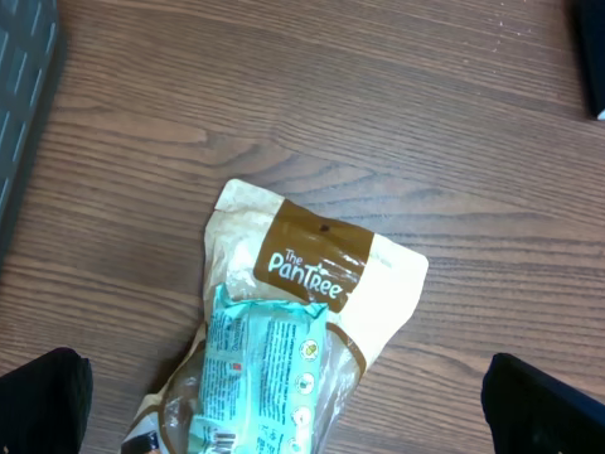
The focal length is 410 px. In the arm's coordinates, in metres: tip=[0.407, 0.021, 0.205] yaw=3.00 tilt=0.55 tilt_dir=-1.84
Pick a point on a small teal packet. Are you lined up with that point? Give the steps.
Small teal packet: pixel (255, 416)
Going straight down, the gripper lands at: (257, 306)
Gap right in the image: about -0.001 m
Gap up in the image: about -0.067 m
Image right, in the arm's axes = (cos(yaw), sin(yaw)) = (cos(3.00), sin(3.00)) = (-0.990, 0.141)
Image up, in the arm's axes = (-sin(yaw), cos(yaw)) = (-0.141, -0.990)
Move = gap right * image right + gap up * image up = -0.001 * (-0.990, 0.141) + (-0.067) * (-0.141, -0.990) = (0.010, 0.066) m
Target = tip + move = (0.407, 0.021) + (0.010, 0.066) = (0.417, 0.087) m
Distance to move = sqrt(0.010^2 + 0.066^2) = 0.067 m
Lined up (within 0.02 m)? 0.067 >= 0.02, so no
